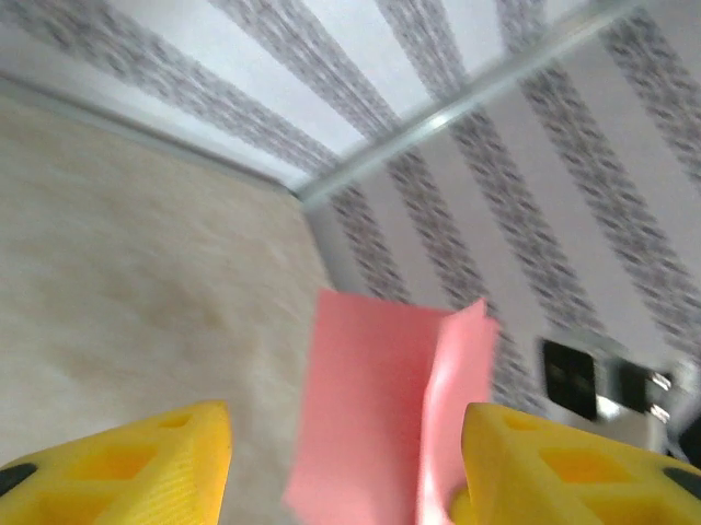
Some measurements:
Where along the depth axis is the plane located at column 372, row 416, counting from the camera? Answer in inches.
7.4
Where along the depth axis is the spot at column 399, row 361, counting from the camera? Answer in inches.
7.4
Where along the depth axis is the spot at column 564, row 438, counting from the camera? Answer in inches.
2.9
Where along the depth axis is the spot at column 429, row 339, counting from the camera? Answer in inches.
7.3
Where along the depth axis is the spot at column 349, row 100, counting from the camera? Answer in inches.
26.6
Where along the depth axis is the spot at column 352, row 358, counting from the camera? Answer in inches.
7.6
